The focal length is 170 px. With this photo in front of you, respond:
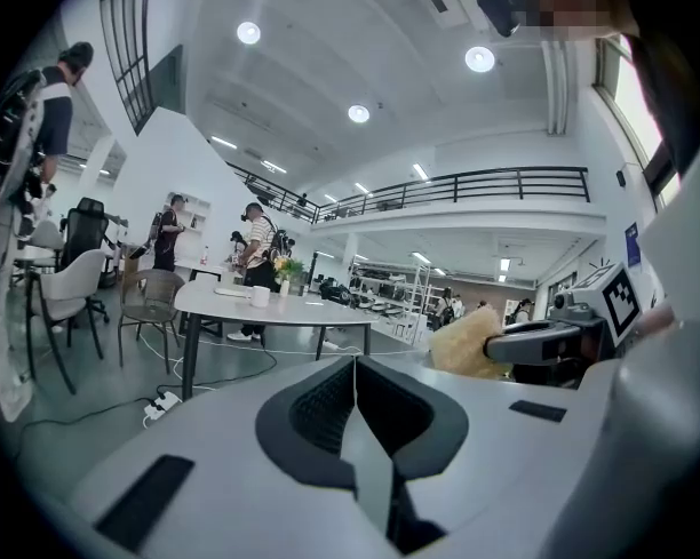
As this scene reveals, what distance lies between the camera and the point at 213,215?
2.854m

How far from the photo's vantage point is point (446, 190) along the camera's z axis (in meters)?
3.101

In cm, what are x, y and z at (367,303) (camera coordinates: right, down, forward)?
(42.3, 57.8, 409.9)

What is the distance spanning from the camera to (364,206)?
470.7cm

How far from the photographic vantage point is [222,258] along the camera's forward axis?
3.165 metres

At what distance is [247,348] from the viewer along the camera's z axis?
64.22 inches

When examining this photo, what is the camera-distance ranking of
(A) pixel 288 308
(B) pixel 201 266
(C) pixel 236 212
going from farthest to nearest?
(C) pixel 236 212 > (B) pixel 201 266 > (A) pixel 288 308

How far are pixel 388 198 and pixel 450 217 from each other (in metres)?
1.862

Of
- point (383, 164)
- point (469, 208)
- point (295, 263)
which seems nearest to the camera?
point (295, 263)

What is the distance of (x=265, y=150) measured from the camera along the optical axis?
4.808 metres

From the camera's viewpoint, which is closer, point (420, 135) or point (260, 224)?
point (260, 224)

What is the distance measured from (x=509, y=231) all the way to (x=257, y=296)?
12.035 ft

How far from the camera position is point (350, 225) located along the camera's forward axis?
15.584 feet

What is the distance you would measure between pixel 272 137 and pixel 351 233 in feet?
14.554

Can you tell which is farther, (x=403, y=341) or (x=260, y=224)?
(x=403, y=341)

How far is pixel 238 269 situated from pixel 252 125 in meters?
5.673

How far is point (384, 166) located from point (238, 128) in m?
4.925

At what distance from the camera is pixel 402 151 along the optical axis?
3950mm

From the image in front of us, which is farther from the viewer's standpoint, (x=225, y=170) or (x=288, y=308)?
(x=225, y=170)

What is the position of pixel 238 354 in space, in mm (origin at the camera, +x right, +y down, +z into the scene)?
(-1077, 737, 1441)

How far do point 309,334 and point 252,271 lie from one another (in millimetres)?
1384

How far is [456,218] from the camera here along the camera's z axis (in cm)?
283.1

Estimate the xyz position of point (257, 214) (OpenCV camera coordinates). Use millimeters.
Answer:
(-1029, -722, 1725)
